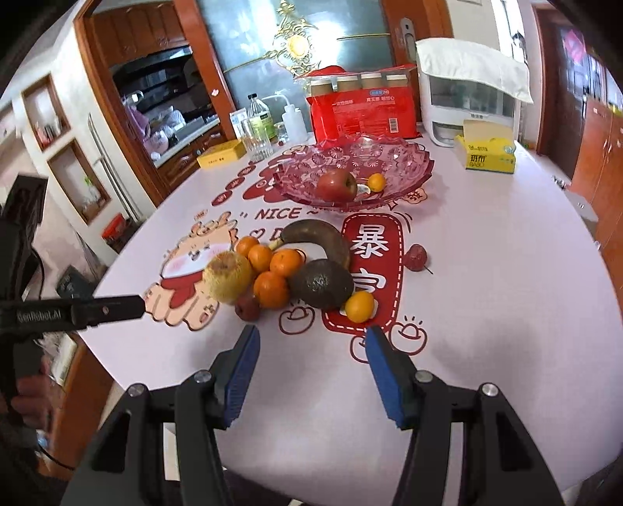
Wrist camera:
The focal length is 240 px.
What's the z-distance of the surface at [316, 73] from the camera?
approx. 18 inches
What depth does the camera see the surface at [220, 380] at?
approx. 3 inches
Does the surface at [283, 283] fall at a range of less than 5.4 inches from the camera? True or false?
false
distance from camera to the surface at [456, 173]?
approx. 16 inches
What's the distance between the surface at [316, 73] and the surface at [220, 380]?
approx. 27 inches
depth from camera for the surface at [273, 85]
approx. 25 inches
